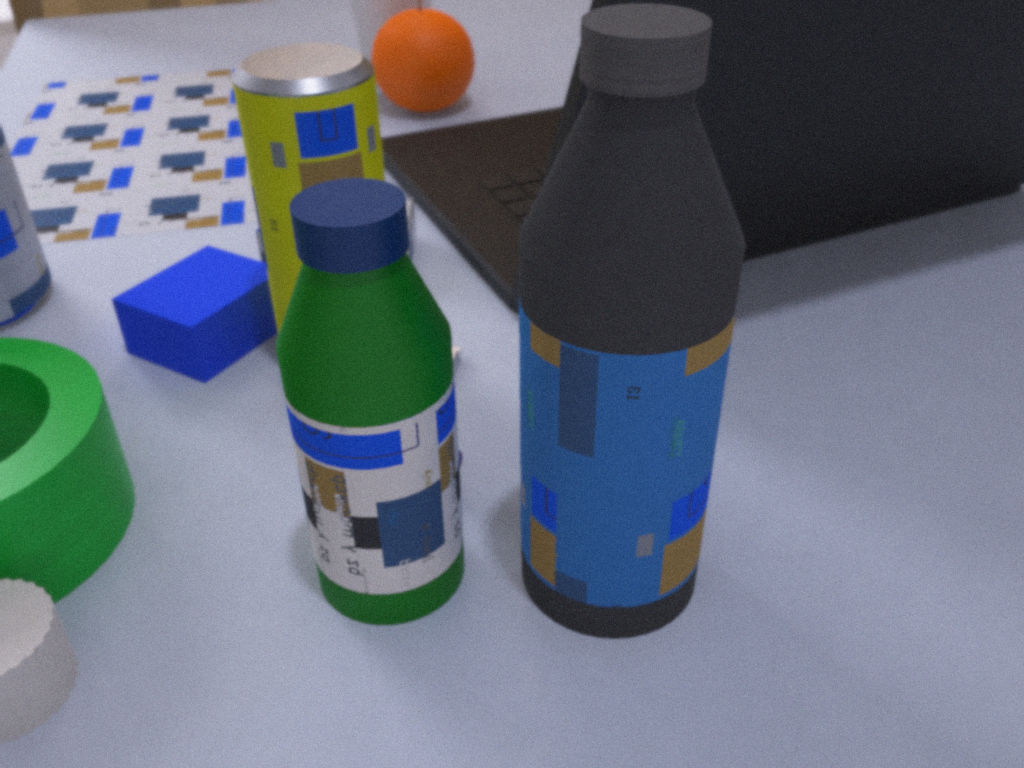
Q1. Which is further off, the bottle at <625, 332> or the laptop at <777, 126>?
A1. the laptop

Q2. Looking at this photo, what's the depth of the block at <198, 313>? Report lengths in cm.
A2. ~40.8 centimeters

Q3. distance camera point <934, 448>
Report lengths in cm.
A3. ~37.5 centimeters

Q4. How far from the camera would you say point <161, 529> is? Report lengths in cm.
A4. ~34.3 centimeters

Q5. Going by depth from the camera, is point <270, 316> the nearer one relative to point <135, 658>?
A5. nope

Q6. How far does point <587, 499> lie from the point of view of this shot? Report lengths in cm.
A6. ~26.8 centimeters

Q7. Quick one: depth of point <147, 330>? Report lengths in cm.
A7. ~41.7 centimeters

